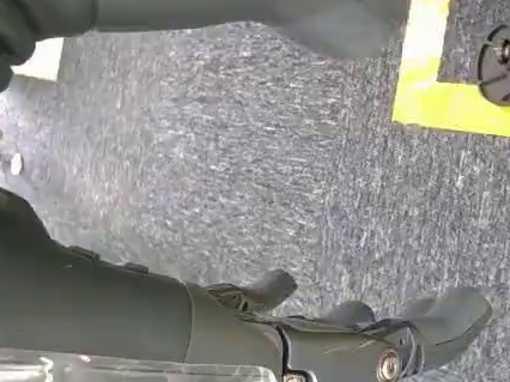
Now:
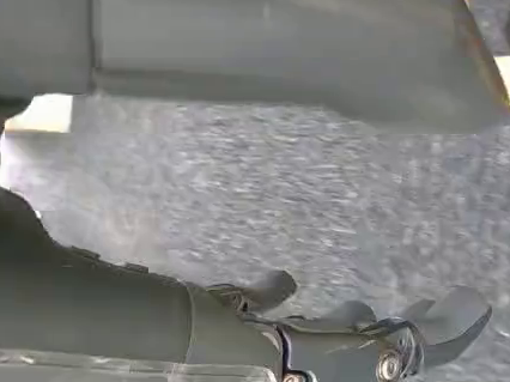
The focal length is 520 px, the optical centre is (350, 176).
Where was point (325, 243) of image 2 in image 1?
[287, 232]
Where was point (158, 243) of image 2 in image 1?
[133, 205]
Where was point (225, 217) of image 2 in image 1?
[199, 191]
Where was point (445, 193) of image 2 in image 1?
[402, 204]
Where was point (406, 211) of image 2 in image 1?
[365, 215]
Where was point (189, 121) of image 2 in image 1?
[174, 92]
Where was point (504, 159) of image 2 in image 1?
[459, 183]
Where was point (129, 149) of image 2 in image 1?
[114, 109]
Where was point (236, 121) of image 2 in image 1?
[218, 100]
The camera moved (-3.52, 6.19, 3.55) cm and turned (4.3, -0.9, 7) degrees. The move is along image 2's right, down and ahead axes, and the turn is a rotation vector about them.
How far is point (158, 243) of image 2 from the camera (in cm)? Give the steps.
Same point in image 1: (133, 205)
Lens distortion: small
With the camera's turn undone = (133, 205) rotated by (-4.3, 0.9, -7) degrees = (148, 270)
Disparity in y = 270 − 243 = 27 px
Pixels from centre = 270 − 176 = 94 px
Depth = (focal length × move down − pixels from centre × move ahead) / disparity = (520 × 6.19 − 94 × 3.55) / 27 = (3218.8 − 333.7) / 27 = 2885.1 / 27 = 106.9 cm
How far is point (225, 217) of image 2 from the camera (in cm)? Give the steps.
Same point in image 1: (199, 191)
Lens distortion: small
With the camera's turn undone = (199, 191) rotated by (-4.3, 0.9, -7) degrees = (212, 248)
Disparity in y = 248 − 217 = 31 px
Pixels from centre = 248 − 176 = 72 px
Depth = (focal length × move down − pixels from centre × move ahead) / disparity = (520 × 6.19 − 72 × 3.55) / 31 = (3218.8 − 255.6) / 31 = 2963.2 / 31 = 95.6 cm
